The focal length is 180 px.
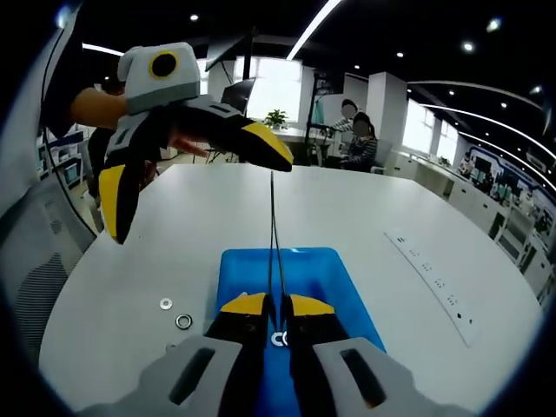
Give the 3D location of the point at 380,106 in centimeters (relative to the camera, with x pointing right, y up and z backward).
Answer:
(218.5, 226.2, -300.1)

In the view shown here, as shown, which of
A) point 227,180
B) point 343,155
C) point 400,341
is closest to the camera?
point 400,341

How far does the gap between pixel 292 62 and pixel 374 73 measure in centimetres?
196.7

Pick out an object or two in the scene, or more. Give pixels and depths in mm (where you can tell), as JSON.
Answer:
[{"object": "container", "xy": [313, 279], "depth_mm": 205}, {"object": "tweezers", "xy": [273, 228]}]

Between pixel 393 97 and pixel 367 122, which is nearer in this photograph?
pixel 367 122

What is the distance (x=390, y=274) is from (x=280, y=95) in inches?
171.07

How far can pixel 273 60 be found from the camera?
3.145 meters

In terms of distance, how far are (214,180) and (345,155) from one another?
1992 mm

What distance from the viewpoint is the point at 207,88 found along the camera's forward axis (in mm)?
3337

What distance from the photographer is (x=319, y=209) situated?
390mm

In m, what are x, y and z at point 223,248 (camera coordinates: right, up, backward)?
(-0.080, -0.052, -0.255)

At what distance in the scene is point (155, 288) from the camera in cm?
17.0

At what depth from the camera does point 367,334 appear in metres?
0.111

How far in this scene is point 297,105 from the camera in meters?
3.745

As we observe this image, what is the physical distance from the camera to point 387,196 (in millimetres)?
516

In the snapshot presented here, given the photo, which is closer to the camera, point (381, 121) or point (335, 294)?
point (335, 294)

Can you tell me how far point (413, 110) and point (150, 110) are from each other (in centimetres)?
563.0

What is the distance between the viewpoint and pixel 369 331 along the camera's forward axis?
0.110 metres
